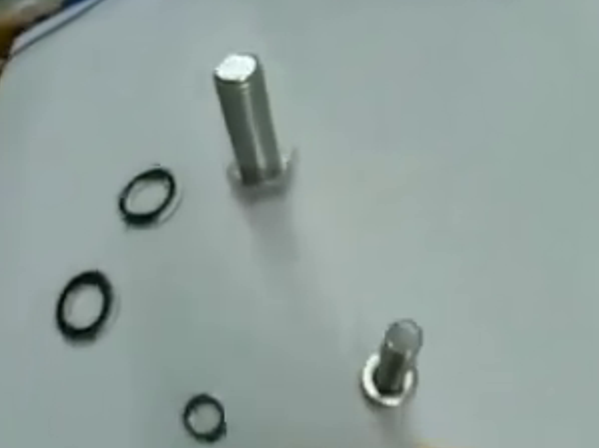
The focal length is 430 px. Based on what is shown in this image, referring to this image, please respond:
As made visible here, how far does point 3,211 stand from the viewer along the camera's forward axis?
0.226m

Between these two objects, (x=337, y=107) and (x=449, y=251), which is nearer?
(x=449, y=251)

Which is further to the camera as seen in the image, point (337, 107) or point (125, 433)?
point (337, 107)

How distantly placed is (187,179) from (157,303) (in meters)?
0.068

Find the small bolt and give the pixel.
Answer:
(397, 361)

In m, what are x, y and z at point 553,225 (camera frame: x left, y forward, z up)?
(-0.121, 0.178, 0.002)

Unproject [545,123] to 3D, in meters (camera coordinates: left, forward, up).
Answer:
(-0.142, 0.216, 0.064)

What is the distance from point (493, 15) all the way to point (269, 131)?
0.238 metres

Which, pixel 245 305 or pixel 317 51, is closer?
pixel 245 305

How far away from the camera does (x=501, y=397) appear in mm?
138

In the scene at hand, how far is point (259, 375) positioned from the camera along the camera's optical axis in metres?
0.156

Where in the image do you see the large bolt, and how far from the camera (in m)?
[247,123], 0.170 m

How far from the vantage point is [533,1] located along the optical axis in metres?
0.308

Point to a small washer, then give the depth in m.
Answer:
(207, 417), 0.149 m

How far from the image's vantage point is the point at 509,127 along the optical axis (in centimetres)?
21.6

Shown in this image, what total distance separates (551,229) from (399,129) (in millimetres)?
95

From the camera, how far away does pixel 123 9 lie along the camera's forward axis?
0.354 meters

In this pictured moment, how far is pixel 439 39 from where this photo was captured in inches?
10.59

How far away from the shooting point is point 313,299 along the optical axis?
6.73 inches

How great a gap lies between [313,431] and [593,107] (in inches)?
10.13
